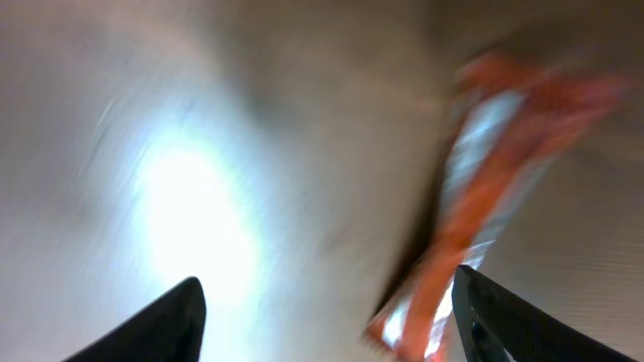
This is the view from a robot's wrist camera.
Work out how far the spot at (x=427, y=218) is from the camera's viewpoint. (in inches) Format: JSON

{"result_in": 7.1}

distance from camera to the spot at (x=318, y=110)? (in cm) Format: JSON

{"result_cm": 14.5}

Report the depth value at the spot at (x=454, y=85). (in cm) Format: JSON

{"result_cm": 14.9}

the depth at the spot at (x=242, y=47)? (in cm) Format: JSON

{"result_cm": 12.9}

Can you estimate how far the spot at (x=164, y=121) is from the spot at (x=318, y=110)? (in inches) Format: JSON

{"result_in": 2.6}

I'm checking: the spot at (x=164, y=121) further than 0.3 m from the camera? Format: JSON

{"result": false}

